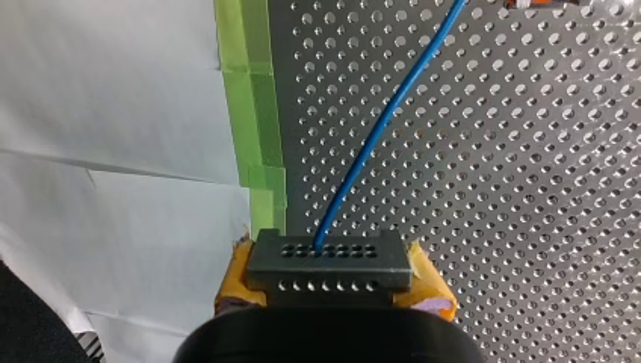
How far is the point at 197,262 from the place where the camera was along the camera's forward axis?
21.75 inches

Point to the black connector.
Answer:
(328, 262)

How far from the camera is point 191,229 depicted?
1.736 ft

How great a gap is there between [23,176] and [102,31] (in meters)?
0.23

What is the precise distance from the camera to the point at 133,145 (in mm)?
496

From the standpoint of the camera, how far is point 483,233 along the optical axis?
0.45 meters

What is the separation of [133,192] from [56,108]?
0.399ft

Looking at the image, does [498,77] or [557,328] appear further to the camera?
[557,328]

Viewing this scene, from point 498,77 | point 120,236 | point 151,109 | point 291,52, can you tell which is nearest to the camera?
point 498,77

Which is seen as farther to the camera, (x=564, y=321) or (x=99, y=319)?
(x=99, y=319)

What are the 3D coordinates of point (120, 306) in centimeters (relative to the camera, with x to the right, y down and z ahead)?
(-28.2, 15.6, 63.7)

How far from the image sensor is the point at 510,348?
0.50 m

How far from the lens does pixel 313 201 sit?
0.47 m

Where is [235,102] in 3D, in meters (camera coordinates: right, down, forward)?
(-0.085, -0.089, 0.440)

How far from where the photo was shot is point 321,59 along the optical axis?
405 mm

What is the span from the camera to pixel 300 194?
470 mm

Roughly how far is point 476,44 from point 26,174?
1.713 ft

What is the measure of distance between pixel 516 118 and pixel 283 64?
0.21 metres
